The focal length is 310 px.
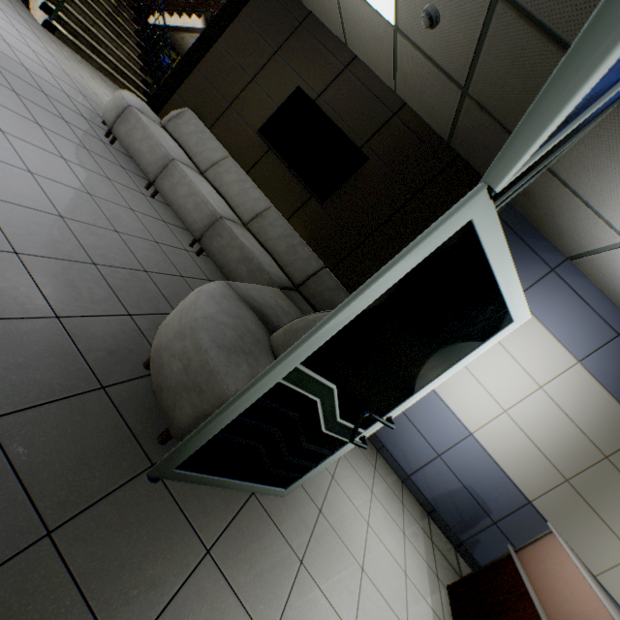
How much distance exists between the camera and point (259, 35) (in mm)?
4648

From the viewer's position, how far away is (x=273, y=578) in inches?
66.7

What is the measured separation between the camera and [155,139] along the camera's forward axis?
13.5ft

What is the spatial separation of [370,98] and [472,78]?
1759 mm

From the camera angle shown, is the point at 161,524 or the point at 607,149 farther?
the point at 607,149

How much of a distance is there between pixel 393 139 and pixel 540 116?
155 inches

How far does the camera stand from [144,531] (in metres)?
1.37

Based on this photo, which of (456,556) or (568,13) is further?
(456,556)

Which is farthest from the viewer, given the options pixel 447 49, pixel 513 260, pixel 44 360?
pixel 513 260

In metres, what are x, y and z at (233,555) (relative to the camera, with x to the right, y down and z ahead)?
(-0.39, 1.27, 1.61)

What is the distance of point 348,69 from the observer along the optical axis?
14.1ft

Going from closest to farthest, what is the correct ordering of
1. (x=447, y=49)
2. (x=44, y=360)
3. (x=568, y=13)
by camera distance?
(x=44, y=360)
(x=568, y=13)
(x=447, y=49)

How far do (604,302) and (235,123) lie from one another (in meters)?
5.45

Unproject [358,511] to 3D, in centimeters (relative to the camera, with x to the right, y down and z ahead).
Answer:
(44, 184, 282)

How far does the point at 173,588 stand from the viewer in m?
1.30

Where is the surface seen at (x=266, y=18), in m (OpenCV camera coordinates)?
(-0.64, -4.33, 4.61)

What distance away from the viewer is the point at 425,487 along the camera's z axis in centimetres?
409

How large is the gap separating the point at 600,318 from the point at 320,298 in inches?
129

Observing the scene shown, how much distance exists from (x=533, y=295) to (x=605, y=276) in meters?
0.66

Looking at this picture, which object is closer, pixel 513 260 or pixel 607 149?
pixel 607 149

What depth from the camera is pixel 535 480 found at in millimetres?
3758

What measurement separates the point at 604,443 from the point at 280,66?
21.2ft

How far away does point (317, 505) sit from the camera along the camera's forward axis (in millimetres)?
2422
